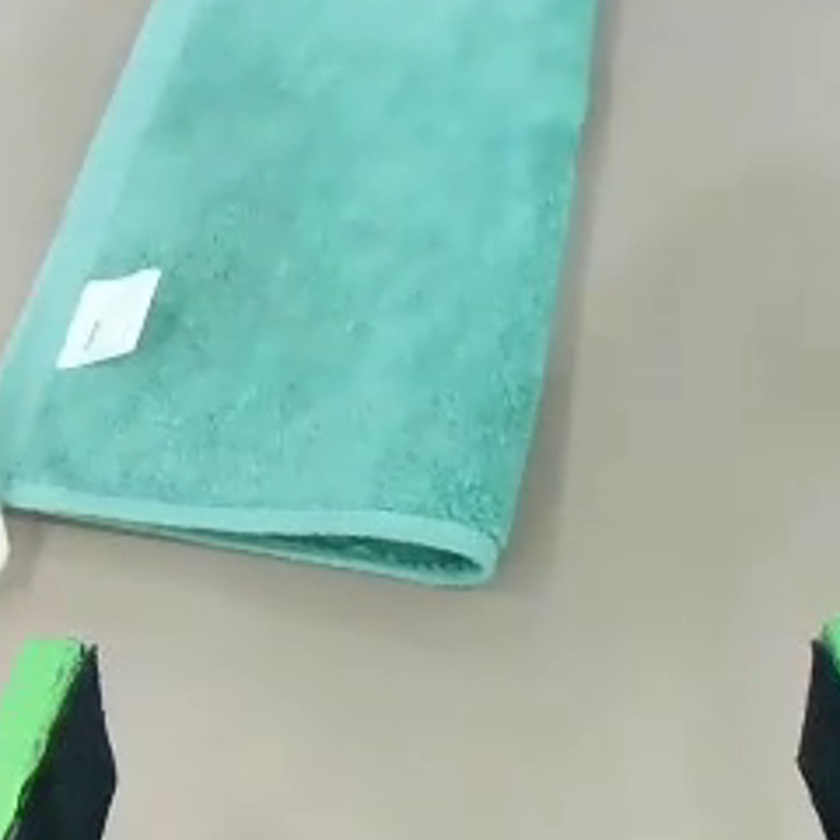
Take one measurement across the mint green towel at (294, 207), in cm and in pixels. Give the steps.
Physical size ~ 16.8 cm
Endpoints: (81, 174), (562, 249)
Size in the image = sqrt((562 - 81)**2 + (249 - 174)**2) = 487 px
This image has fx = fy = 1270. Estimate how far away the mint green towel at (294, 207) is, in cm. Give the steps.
Depth = focal length * physical size / size in the image = 1270 * 16.8 / 487 = 43.8 cm
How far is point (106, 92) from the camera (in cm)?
45.4
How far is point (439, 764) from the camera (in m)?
0.319
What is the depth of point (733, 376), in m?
0.393
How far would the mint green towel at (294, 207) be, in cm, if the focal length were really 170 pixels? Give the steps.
Depth = focal length * physical size / size in the image = 170 * 16.8 / 487 = 5.9 cm
